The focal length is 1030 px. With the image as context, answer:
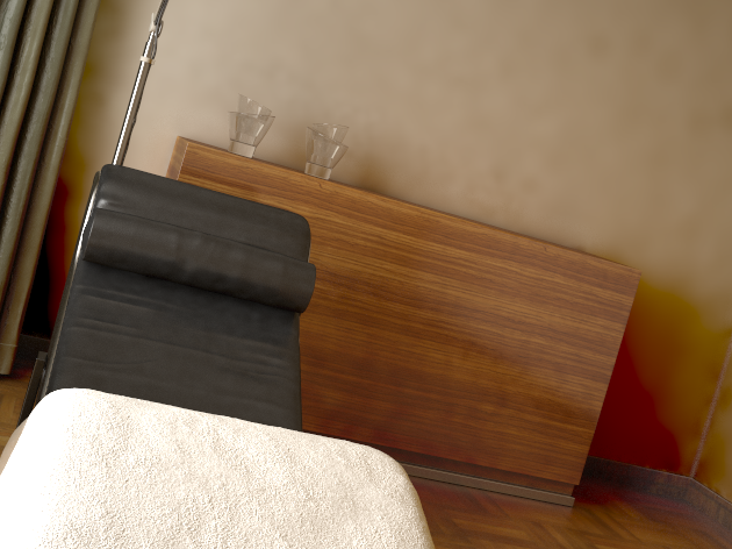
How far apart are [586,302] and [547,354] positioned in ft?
0.75

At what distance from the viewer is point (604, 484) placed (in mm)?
4257

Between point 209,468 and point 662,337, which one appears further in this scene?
point 662,337

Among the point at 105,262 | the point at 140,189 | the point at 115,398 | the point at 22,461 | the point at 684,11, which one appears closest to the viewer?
the point at 22,461

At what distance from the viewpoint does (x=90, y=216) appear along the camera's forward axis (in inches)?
102

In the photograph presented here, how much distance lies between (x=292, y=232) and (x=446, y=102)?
1.32 m

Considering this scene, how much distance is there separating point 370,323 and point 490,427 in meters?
0.59

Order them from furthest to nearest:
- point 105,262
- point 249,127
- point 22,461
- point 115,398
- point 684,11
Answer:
point 684,11 → point 249,127 → point 105,262 → point 115,398 → point 22,461

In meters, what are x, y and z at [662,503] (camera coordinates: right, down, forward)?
(1.22, 0.93, 4.23)

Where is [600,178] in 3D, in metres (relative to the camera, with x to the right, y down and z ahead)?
(0.94, -0.38, 4.06)

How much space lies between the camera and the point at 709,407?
14.3 ft

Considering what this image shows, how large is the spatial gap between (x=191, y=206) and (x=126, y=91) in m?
1.06

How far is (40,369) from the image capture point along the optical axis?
2.42 metres

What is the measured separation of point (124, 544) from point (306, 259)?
4.70 feet

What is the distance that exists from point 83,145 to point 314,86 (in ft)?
2.73

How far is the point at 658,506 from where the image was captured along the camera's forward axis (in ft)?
13.6

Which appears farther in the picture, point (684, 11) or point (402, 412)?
point (684, 11)

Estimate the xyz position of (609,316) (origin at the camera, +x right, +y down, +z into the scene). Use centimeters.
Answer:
(87, 15, 367)

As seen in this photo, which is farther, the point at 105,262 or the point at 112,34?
the point at 112,34

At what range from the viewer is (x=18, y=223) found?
3.22 m

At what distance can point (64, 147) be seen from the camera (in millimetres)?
3296

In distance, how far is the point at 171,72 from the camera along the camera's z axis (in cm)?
356

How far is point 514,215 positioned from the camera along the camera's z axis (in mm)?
3987
